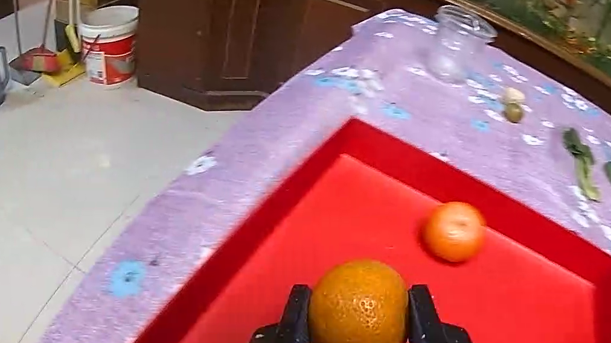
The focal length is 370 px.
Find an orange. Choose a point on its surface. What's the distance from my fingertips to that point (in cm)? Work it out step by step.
Where the fingertips would meet: pixel (360, 295), depth ≈ 13.1 cm
Orange: pixel (360, 302), depth ≈ 9.9 cm
Ahead = object depth − fingertip depth = 9.9 − 13.1 = -3.2 cm
Right of the fingertips ≈ 0.0 cm
Down from the fingertips ≈ -0.6 cm
Distance = √(ahead² + right² + down²) = √((-3.2)² + 0.0² + (-0.6)²) = 3.3 cm
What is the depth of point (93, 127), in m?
1.227
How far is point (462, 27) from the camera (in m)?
0.400
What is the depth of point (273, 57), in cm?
144.2
